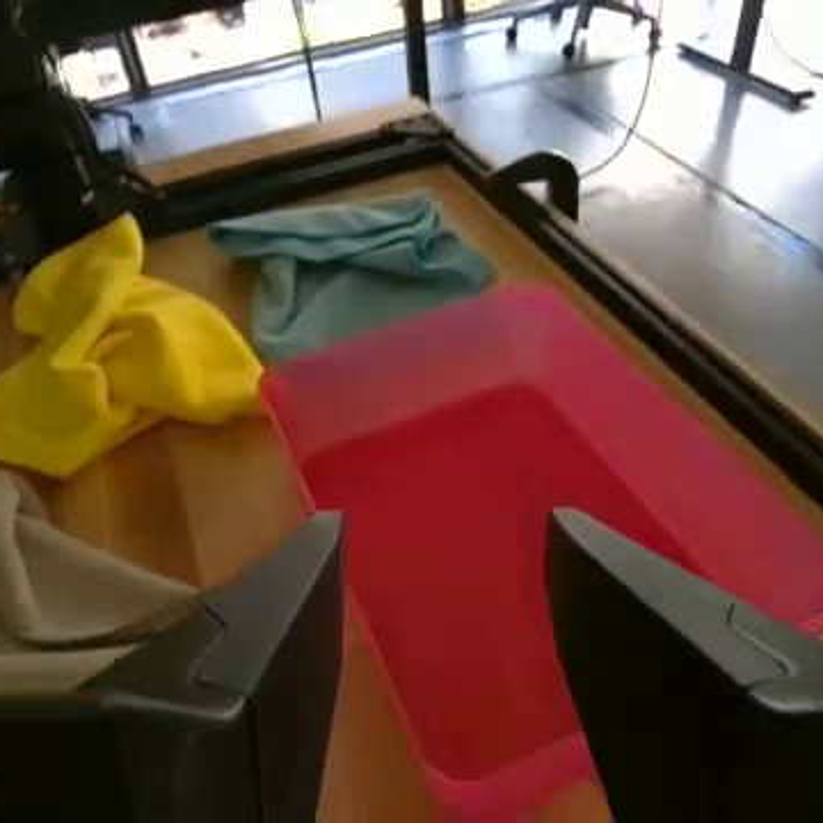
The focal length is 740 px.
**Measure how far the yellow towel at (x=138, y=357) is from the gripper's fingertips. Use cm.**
43.3 cm

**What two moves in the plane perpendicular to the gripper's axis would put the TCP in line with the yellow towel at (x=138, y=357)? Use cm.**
17.5 cm to the left, 8.5 cm down

